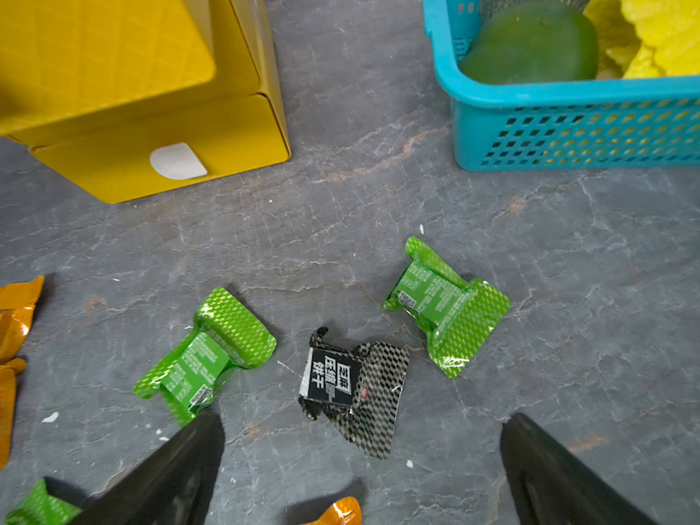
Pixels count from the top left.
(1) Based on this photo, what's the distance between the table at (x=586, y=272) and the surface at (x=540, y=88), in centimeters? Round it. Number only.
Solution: 14
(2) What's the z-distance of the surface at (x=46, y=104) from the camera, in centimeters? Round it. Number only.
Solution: 12
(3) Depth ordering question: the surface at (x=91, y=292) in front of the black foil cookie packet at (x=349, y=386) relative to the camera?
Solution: no
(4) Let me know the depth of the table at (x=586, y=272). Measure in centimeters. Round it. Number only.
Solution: 22
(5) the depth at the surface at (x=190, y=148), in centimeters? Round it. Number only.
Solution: 25
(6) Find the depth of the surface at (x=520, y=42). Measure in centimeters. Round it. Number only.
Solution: 20
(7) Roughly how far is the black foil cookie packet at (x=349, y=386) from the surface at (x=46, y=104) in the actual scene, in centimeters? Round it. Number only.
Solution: 20
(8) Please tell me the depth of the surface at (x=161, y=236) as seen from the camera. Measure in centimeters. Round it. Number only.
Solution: 28
